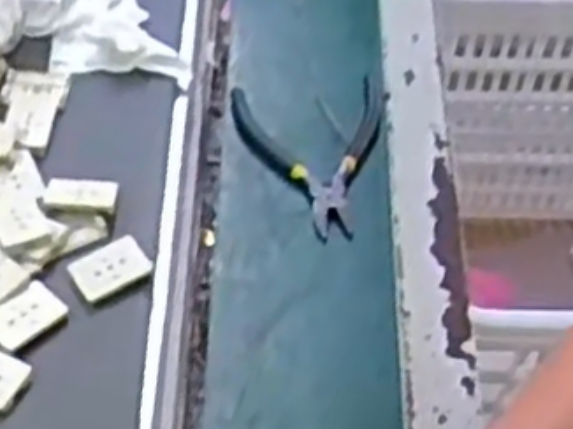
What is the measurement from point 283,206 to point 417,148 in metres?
0.096

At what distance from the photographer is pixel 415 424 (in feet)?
1.802

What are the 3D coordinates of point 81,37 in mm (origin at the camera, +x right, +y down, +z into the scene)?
(-122, -105, 660)

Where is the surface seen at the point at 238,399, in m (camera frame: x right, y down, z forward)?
(-0.025, 0.094, 0.557)

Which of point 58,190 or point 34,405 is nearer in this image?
point 34,405

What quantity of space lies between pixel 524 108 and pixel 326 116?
479 millimetres

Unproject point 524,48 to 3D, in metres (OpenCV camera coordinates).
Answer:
(0.218, -0.152, 1.039)

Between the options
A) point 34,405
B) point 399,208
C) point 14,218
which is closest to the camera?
point 34,405

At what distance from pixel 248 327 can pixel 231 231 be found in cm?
6.6

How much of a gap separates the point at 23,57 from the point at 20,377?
0.227m

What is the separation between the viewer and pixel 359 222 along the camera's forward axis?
642 mm

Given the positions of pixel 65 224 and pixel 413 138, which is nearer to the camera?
pixel 65 224

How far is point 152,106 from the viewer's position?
0.653 m

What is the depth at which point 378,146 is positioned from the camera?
0.678 metres

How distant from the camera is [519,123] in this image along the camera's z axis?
3.695 feet

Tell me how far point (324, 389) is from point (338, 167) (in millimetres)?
153

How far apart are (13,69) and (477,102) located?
1.868ft

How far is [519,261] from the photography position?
120.3 cm

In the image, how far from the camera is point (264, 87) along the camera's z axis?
0.693 m

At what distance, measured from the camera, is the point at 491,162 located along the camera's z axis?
3.783 ft

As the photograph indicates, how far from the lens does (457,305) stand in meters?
0.597

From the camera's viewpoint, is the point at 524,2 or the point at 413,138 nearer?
the point at 413,138

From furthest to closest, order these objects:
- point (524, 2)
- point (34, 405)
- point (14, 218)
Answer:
point (524, 2), point (14, 218), point (34, 405)
